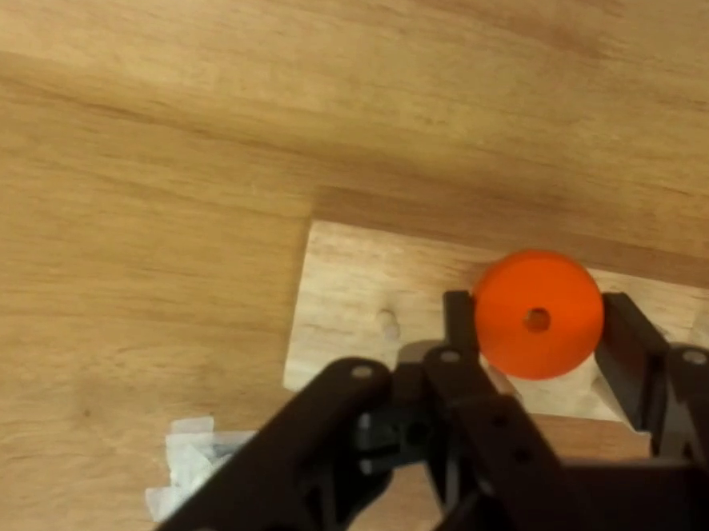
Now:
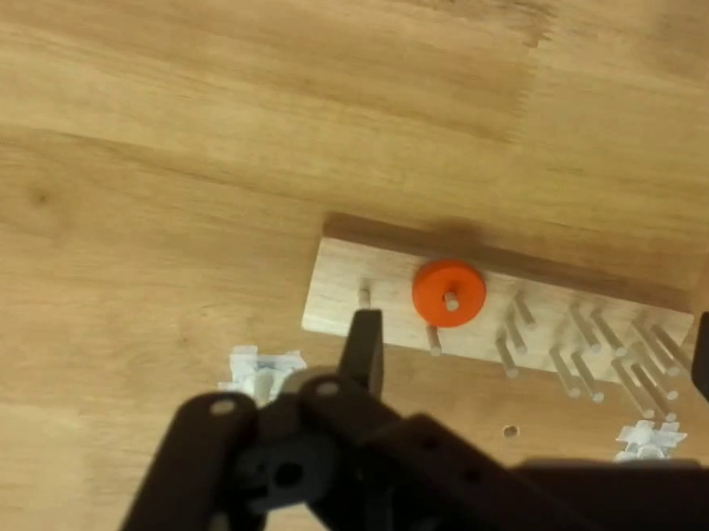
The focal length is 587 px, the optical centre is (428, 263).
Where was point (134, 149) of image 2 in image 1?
out of view
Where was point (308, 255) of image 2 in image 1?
[295, 251]
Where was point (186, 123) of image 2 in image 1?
[90, 13]
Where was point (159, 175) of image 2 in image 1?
[41, 108]
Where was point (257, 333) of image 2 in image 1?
[213, 393]
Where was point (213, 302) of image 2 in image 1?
[136, 341]
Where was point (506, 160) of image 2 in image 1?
[599, 86]
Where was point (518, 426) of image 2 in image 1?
hidden
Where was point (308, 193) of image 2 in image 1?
[298, 140]
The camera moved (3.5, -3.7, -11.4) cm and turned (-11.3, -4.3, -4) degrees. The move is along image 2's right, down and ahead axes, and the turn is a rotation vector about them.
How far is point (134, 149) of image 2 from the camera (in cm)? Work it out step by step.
Match in image 1: out of view, so can't triangulate
Estimated depth ~ 25.6 cm
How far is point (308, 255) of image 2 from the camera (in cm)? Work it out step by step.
Match in image 1: (295, 251)
Lens distortion: small
With the camera's turn undone = (295, 251) rotated by (11.3, 4.3, 4) degrees = (343, 126)
Parallax in y = 126 - 255 = -129 px
Pixels from centre = 126 - 263 = -137 px
Depth = (focal length * move down - pixels from centre * move ahead) / parallax = (587 * (-3.7) - (-137) * (-11.4)) / (-129) = (-2171.9 - 1561.8) / (-129) = -3733.7 / (-129) = 28.9 cm
